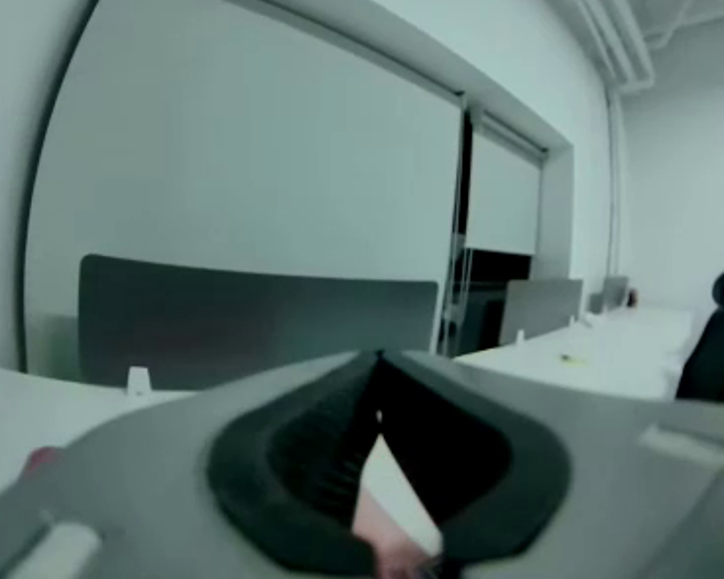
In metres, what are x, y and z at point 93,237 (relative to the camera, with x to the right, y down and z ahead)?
(-0.623, -0.082, 0.548)

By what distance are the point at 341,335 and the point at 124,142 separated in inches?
27.17

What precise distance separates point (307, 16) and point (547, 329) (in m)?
1.64

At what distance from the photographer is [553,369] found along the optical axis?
915mm

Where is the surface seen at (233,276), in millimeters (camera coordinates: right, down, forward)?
(-244, -17, 545)

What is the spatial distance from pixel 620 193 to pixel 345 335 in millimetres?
2719

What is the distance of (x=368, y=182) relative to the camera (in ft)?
2.96

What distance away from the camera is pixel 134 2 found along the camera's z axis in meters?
0.41

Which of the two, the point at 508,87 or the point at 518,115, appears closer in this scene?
the point at 508,87

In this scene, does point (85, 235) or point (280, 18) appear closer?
point (85, 235)

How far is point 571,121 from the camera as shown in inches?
53.24

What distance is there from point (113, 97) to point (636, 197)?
3485 millimetres

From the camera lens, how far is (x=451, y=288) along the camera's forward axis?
1.25 metres

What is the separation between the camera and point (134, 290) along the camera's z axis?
46.2 cm

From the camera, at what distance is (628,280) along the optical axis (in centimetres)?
221.0

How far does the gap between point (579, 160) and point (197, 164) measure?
198.3 cm

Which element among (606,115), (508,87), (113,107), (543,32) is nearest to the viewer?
(113,107)

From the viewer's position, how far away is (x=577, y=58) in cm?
139.6

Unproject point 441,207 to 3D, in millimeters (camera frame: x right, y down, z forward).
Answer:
(312, -308, 1097)

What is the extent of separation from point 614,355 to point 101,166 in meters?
1.79

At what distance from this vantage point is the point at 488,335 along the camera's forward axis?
166.0 cm

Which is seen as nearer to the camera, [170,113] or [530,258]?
[170,113]

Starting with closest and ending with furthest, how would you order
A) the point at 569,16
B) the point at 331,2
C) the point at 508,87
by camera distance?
the point at 331,2 → the point at 508,87 → the point at 569,16
